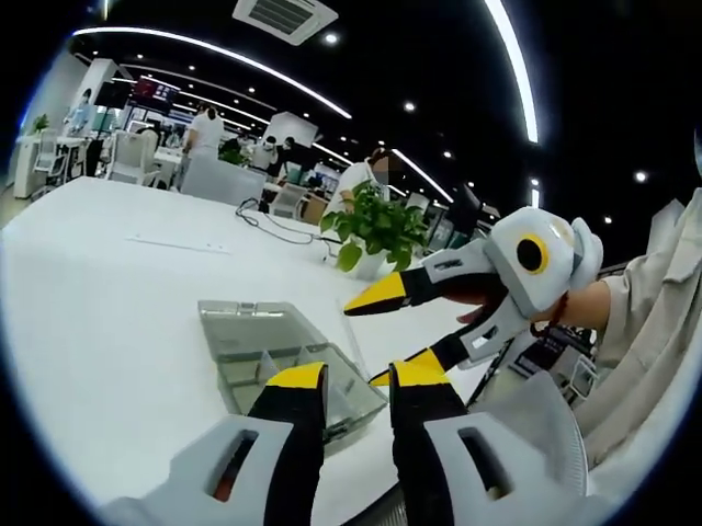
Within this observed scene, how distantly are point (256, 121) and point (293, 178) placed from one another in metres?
2.96

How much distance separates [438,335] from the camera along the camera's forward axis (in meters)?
0.57

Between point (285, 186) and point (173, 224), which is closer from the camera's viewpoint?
point (173, 224)

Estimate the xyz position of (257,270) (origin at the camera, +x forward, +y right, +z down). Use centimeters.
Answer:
(50.3, -23.1, 1.8)

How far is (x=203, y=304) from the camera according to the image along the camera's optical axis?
262 mm

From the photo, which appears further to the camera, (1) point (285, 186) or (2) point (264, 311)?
(1) point (285, 186)

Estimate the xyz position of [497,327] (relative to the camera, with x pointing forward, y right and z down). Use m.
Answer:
(0.143, 0.104, 0.048)

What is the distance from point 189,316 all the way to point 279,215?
2926 mm

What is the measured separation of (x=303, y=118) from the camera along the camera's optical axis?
485.8 cm

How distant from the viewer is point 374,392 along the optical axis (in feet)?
0.77

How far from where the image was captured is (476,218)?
1928 millimetres

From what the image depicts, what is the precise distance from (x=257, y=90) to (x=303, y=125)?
1.54m

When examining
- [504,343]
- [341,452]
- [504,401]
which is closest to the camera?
[504,343]

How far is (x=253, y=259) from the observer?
1.808 feet

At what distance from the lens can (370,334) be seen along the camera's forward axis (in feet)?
1.48

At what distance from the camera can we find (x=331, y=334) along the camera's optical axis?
39.6cm

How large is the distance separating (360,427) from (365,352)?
6.87 inches

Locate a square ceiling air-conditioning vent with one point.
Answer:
(286,16)
